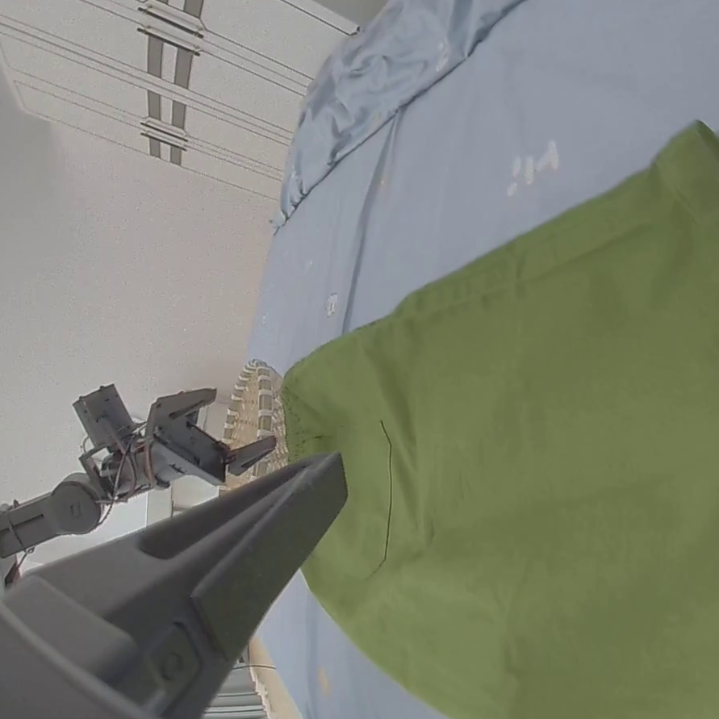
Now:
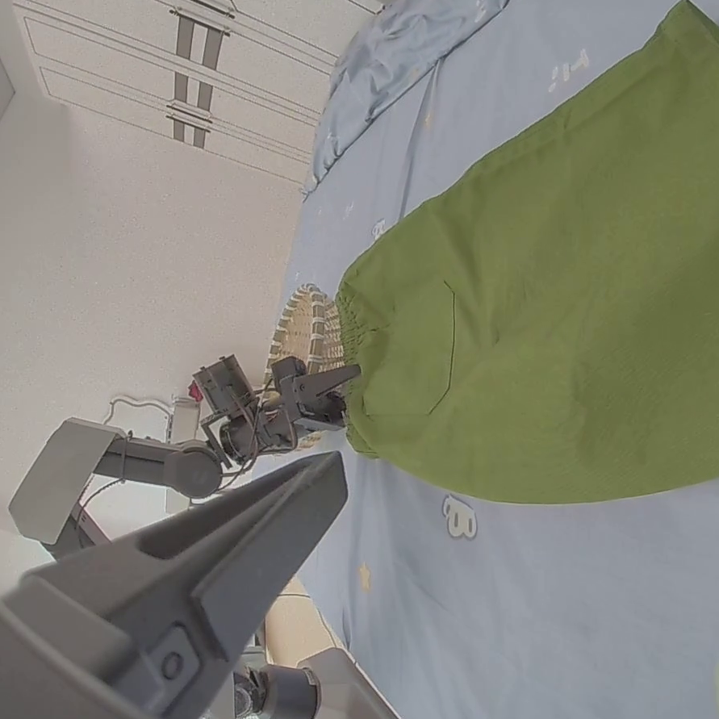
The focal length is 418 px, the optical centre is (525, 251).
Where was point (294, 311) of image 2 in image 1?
[248, 382]
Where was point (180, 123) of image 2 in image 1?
[155, 140]
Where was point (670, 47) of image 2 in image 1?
[668, 198]
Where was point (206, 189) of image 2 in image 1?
[184, 206]
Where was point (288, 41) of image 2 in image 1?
[260, 62]
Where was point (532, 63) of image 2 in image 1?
[492, 144]
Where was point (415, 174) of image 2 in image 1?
[366, 251]
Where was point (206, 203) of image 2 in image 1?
[185, 220]
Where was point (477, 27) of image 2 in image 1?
[439, 76]
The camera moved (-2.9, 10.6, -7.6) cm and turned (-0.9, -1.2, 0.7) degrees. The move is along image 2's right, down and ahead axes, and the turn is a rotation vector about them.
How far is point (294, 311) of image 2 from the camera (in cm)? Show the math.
In image 1: (248, 382)
Lens distortion: too large to triangulate
Depth by eye ≈ 69.1 cm
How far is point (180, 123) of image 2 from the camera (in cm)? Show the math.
In image 1: (155, 140)
Lens distortion: too large to triangulate
Depth by eye ≈ 172.8 cm
